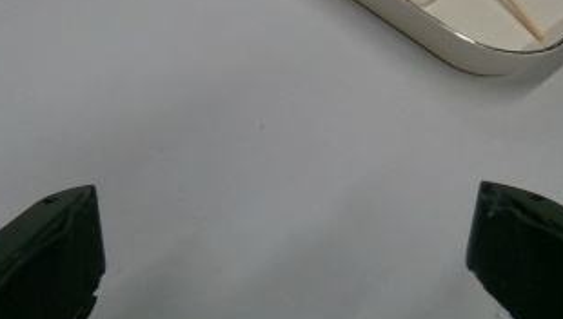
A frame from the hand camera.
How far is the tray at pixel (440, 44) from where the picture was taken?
Depth: 0.178 m.
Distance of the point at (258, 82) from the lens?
About 0.168 m.
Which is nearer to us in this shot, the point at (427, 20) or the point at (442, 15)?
the point at (427, 20)
